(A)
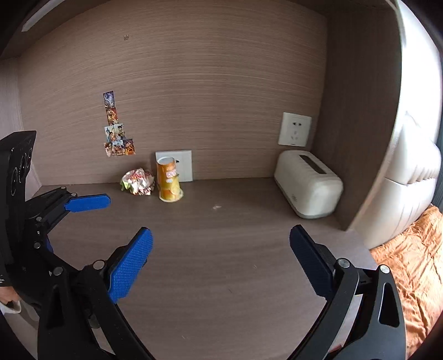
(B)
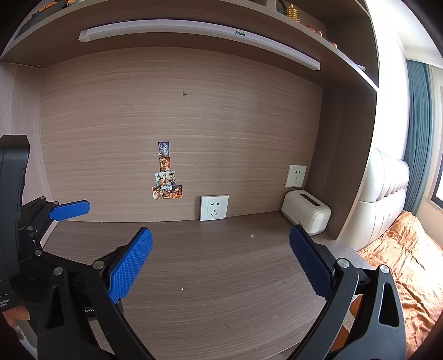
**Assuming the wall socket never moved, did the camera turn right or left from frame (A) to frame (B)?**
right

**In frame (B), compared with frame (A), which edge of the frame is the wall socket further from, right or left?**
right

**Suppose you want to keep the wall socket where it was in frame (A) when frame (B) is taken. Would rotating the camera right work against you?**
yes

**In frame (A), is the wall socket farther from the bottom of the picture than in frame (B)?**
yes

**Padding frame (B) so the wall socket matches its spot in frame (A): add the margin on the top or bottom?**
bottom

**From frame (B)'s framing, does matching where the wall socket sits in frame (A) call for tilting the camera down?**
yes

